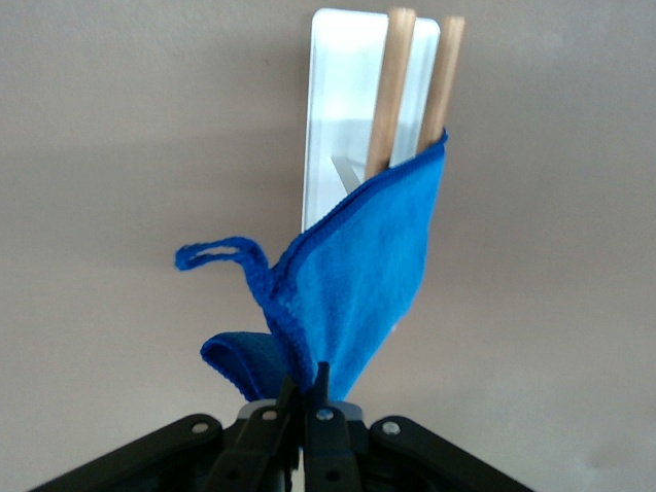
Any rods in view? Yes.
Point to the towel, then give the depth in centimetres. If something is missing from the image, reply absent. (358, 277), 18 centimetres
